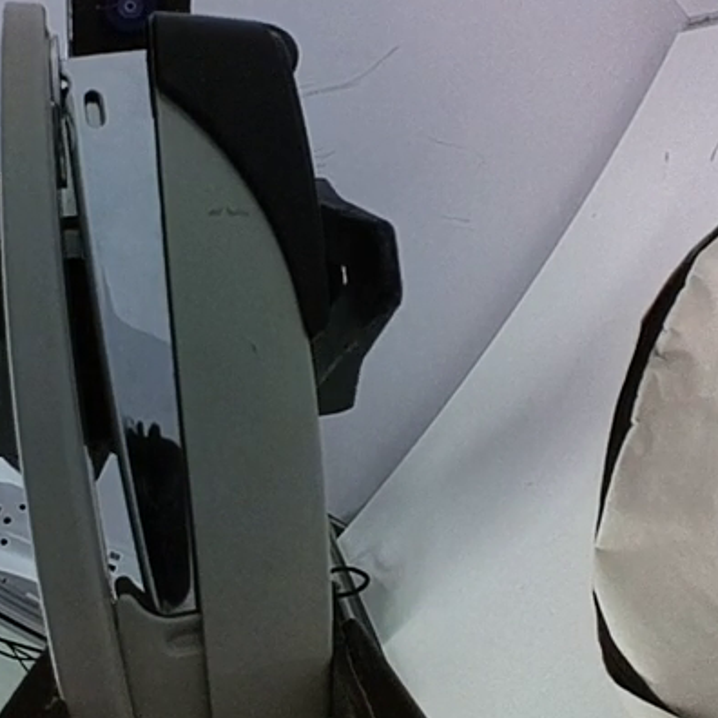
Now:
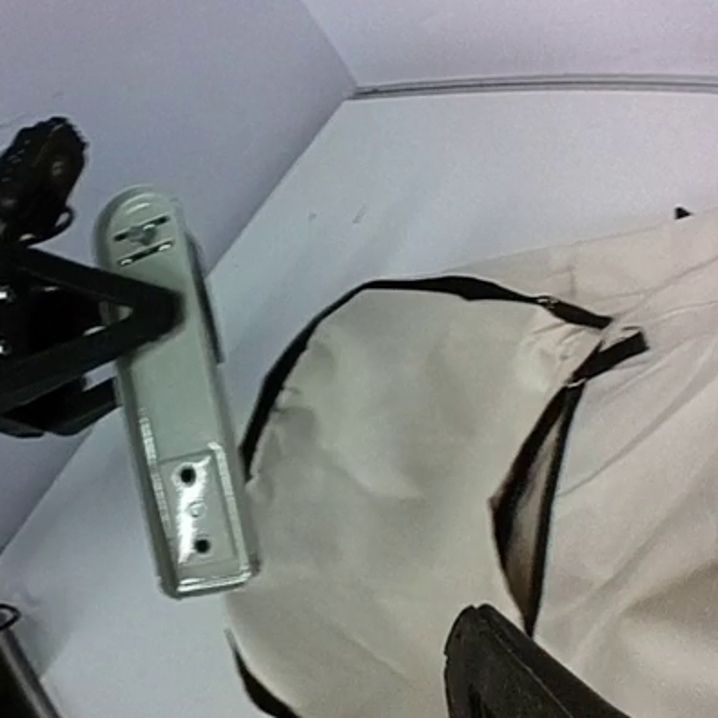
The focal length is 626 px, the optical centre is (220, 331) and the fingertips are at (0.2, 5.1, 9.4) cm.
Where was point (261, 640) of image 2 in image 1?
[626, 606]
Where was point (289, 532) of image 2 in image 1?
[664, 487]
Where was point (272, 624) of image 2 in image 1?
[639, 588]
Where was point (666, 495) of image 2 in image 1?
out of view
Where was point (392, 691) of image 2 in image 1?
out of view
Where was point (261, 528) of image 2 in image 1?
[637, 482]
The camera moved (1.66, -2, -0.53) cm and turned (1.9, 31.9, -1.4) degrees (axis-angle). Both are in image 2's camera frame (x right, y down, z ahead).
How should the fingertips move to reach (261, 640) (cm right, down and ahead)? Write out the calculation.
Same point in image 1: (626, 606)
Lens distortion: too large to triangulate
Estimated depth ≈ 30.1 cm
Right of the camera ≈ 2.2 cm
Down from the camera ≈ 16.3 cm
Offset = (right, down, depth) - fingertips = (2.2, 16.3, 30.1) - (0.2, 5.1, 9.4) = (2.0, 11.2, 20.7) cm
Would closing now pinch that exact spot? no
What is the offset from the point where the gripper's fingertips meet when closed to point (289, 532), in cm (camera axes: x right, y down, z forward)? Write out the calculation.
Same point in image 1: (664, 487)
Lens distortion: too large to triangulate
Estimated depth ≈ 34.4 cm
Right of the camera ≈ 3.9 cm
Down from the camera ≈ 11.5 cm
Offset = (right, down, depth) - fingertips = (3.9, 11.5, 34.4) - (0.2, 5.1, 9.4) = (3.7, 6.4, 25.0) cm
Would closing now pinch that exact spot? no
